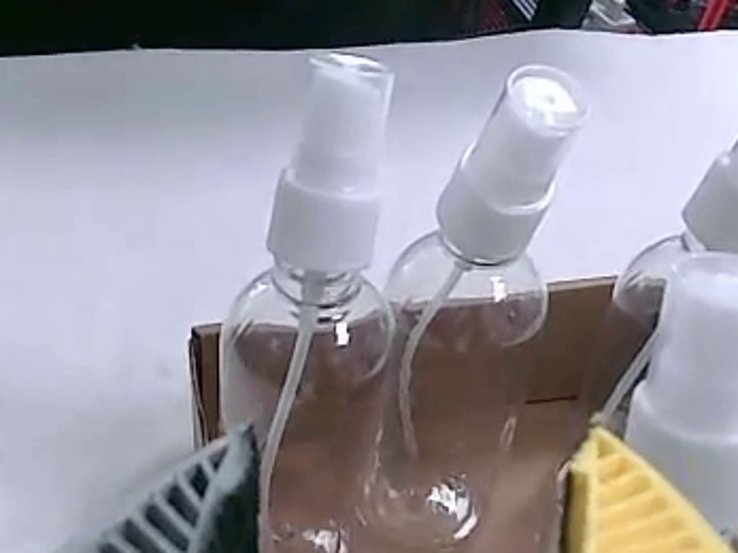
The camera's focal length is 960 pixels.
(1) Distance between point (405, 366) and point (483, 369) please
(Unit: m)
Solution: 0.020 m
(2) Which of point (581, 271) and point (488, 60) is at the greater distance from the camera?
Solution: Point (488, 60)
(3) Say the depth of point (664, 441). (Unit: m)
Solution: 0.159 m
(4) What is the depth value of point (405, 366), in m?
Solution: 0.251 m
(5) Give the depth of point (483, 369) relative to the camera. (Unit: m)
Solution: 0.249 m
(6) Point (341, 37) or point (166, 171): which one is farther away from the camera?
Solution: Point (341, 37)
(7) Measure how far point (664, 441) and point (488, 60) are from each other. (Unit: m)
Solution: 0.404 m
